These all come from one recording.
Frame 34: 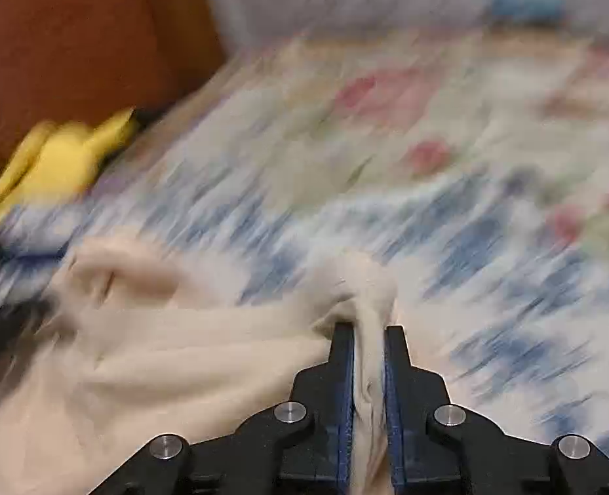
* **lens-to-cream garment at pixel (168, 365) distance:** 15.1 cm.
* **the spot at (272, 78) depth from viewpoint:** 112.7 cm.
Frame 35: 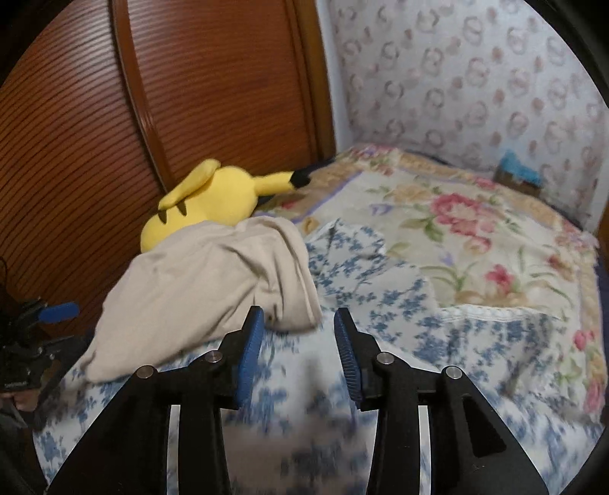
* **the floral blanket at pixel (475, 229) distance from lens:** 60.7 cm.
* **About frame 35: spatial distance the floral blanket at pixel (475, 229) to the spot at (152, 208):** 106.0 cm.
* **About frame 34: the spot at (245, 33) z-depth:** 210.0 cm.
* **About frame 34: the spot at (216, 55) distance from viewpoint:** 194.3 cm.
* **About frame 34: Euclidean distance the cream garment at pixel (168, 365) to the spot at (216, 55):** 212.4 cm.
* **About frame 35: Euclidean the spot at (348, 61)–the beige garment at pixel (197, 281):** 201.3 cm.
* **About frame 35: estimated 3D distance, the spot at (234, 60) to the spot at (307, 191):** 54.8 cm.
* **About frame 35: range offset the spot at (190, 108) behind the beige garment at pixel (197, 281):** 38.3 cm.
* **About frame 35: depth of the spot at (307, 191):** 76.3 cm.
